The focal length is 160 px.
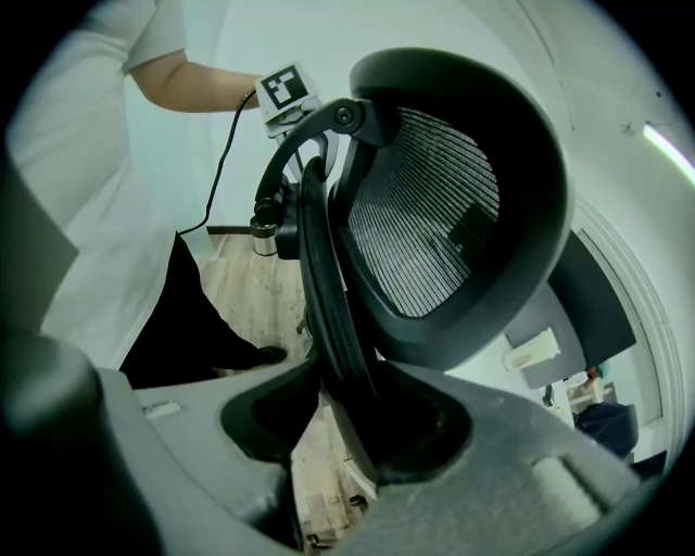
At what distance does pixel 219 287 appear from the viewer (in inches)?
45.95

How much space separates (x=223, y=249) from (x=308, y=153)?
1228mm

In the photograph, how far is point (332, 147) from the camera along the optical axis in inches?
9.28

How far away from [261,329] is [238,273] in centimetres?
58.9

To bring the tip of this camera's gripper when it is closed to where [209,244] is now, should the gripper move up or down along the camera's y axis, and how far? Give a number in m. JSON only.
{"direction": "up", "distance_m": 0.370}

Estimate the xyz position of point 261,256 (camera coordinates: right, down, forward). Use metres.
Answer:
(-0.850, -0.216, 1.481)

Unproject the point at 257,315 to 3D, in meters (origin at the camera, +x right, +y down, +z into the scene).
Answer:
(-0.684, 0.277, 1.134)

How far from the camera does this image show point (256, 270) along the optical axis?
53.95 inches

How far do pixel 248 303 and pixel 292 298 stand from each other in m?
0.360

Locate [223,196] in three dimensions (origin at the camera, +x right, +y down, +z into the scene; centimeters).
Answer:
(-122.3, -81.2, 127.1)

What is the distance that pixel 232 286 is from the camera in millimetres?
1212

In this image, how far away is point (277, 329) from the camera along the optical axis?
3.660 feet

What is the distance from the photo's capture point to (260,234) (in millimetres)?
1339

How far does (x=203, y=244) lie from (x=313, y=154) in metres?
1.289

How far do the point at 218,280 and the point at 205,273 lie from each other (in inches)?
7.04

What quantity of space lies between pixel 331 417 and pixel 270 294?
100.8 centimetres

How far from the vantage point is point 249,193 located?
132.2cm

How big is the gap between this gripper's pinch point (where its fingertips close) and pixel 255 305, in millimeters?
1295

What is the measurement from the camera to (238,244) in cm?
149.2

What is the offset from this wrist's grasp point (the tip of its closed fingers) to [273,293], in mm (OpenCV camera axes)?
(-615, 70, 1176)

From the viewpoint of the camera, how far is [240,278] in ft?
4.183
